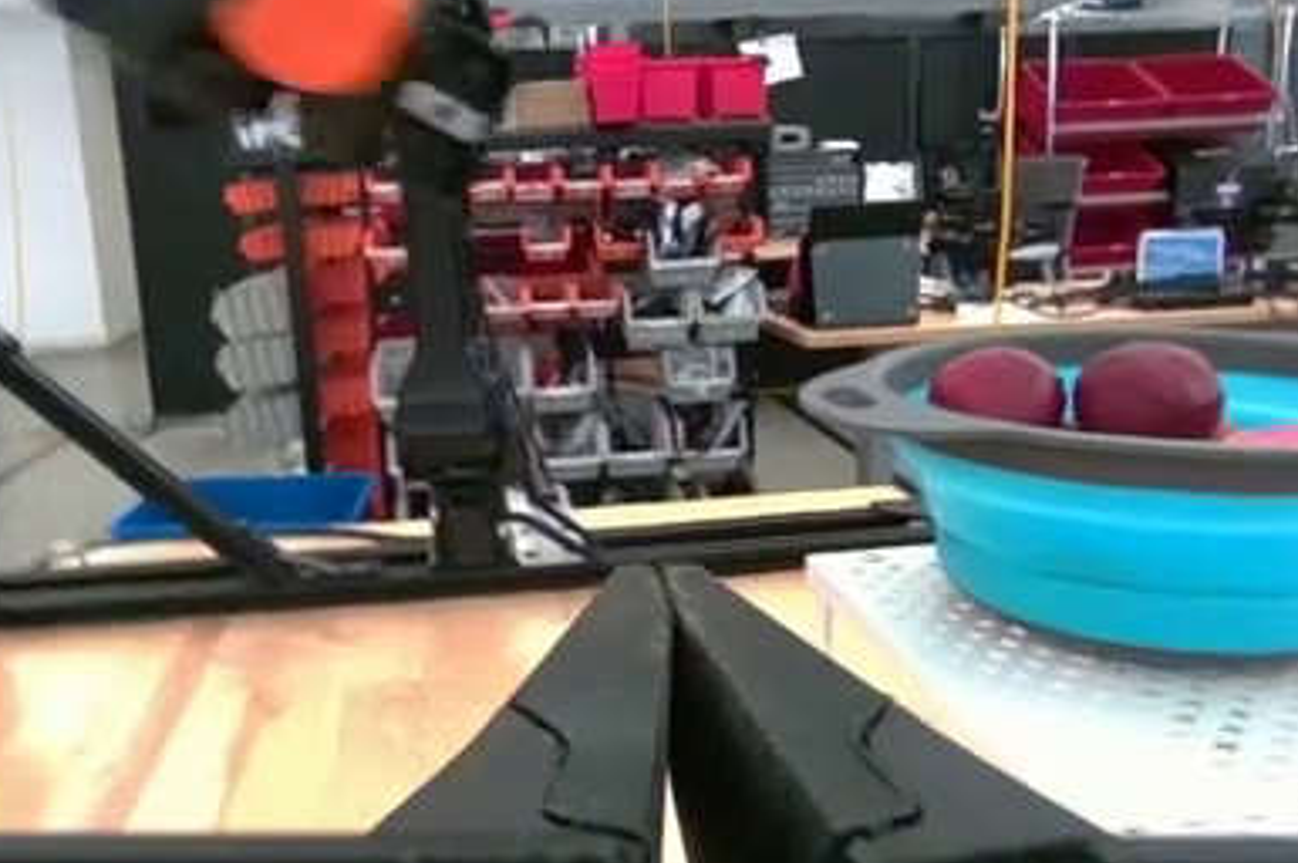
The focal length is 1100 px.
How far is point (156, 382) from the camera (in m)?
4.807
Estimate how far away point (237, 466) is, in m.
3.194
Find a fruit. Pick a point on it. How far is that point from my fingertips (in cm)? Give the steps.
Where the fingertips would meet: pixel (654, 613), depth ≈ 10.9 cm
Fruit: pixel (996, 382), depth ≈ 39.3 cm
Forward = object depth − fingertip depth = 39.3 − 10.9 = 28.4 cm
Right of the fingertips ≈ 15.0 cm
Down from the fingertips ≈ -3.4 cm
Total distance = √(forward² + right² + down²) = √(28.4² + 15.0² + (-3.4)²) = 32.3 cm
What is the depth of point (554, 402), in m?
2.480
